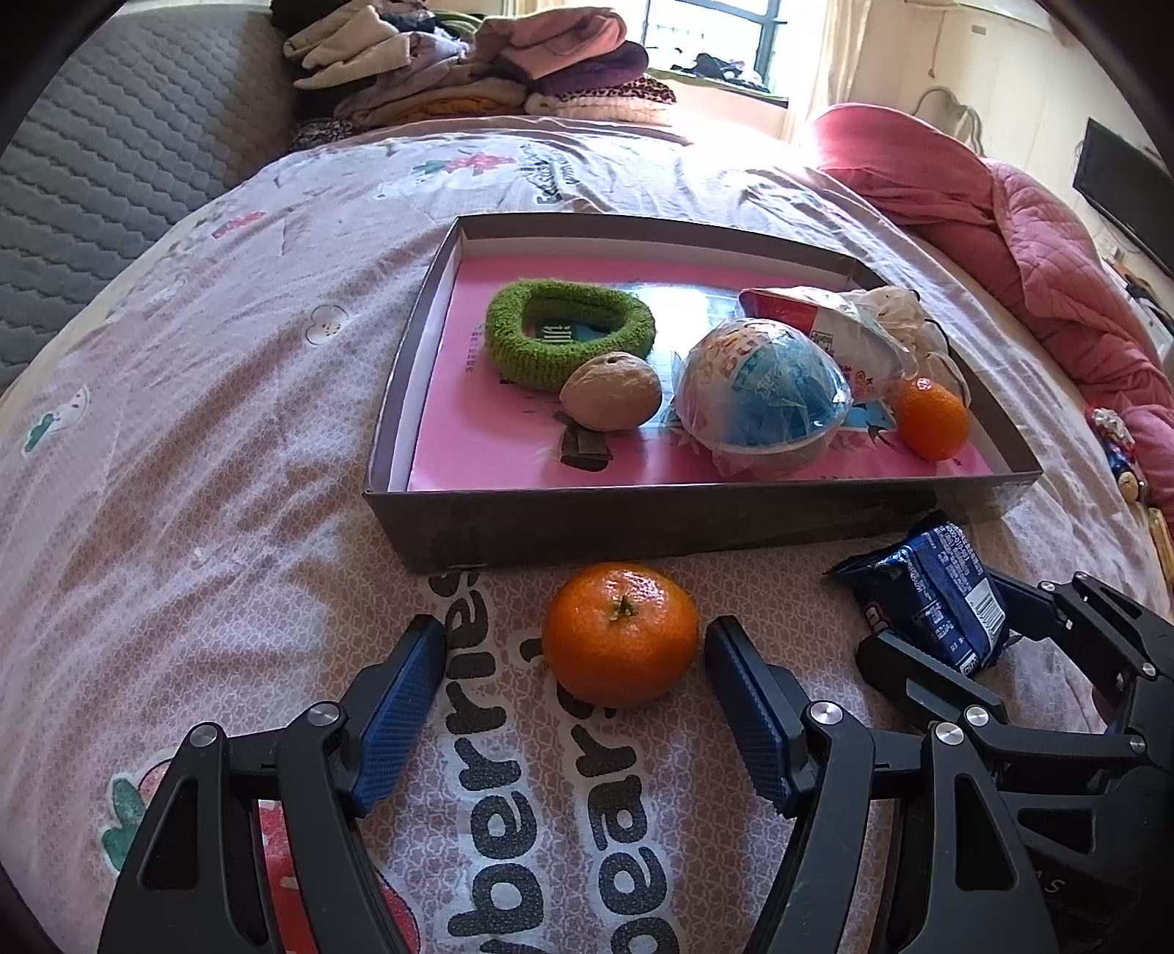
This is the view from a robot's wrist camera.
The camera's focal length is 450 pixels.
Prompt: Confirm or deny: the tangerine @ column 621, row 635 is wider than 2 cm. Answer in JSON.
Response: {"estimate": true}

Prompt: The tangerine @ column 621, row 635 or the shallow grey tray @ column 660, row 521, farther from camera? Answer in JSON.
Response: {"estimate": "shallow grey tray"}

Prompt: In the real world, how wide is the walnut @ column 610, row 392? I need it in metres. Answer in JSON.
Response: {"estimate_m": 0.033}

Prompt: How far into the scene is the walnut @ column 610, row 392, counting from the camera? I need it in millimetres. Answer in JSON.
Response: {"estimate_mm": 148}

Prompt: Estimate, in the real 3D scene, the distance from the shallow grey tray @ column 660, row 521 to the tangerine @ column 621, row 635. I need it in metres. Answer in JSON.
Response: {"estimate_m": 0.038}

